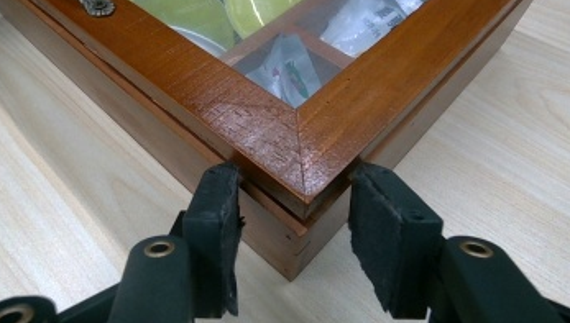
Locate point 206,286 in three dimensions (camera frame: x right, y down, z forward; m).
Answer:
(-0.016, 0.026, 0.072)

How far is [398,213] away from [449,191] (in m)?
0.11

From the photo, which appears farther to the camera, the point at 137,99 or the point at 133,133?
the point at 133,133

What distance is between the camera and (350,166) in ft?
0.28

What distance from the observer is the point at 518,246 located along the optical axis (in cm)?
15.4

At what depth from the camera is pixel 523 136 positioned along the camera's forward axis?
0.19 m

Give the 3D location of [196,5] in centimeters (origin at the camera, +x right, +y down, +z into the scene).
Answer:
(-3.9, -6.9, 15.6)

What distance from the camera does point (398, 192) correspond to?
7.9cm

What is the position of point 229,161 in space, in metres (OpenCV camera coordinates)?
(-0.015, 0.000, 0.092)

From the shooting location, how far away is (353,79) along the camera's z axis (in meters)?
0.10

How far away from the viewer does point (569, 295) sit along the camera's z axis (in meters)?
0.14

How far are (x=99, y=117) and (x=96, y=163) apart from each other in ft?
0.10

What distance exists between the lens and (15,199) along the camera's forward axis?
155mm

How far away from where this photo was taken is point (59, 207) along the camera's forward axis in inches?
6.06

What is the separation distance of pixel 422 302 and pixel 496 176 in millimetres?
122

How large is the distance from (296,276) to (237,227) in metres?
0.07

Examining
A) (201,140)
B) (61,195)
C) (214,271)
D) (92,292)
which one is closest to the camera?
(214,271)

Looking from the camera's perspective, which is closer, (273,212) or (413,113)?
(273,212)

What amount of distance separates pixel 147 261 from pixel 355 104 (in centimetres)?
6.2

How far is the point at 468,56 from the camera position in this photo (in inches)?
5.31

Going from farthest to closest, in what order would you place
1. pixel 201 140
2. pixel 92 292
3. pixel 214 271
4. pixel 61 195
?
pixel 61 195 → pixel 92 292 → pixel 201 140 → pixel 214 271

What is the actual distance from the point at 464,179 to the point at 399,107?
9.6 centimetres
